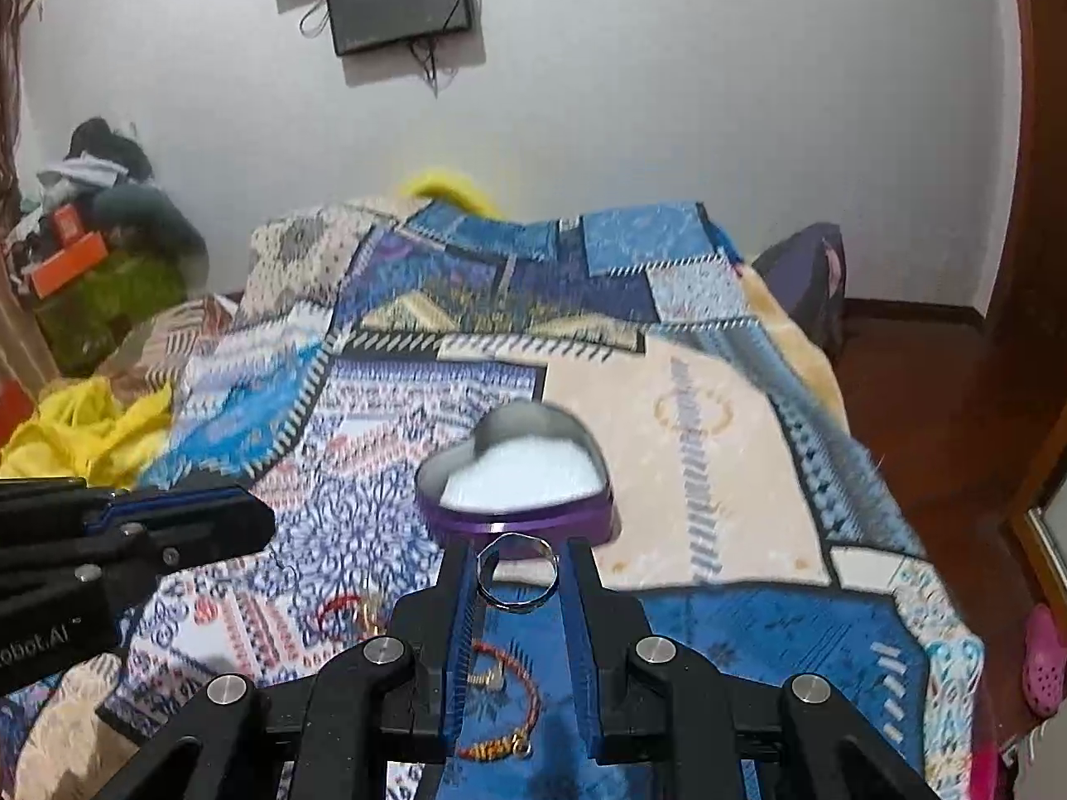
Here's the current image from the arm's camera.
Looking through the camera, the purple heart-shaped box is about 0.237 meters away.
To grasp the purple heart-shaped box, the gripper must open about 0.099 meters.
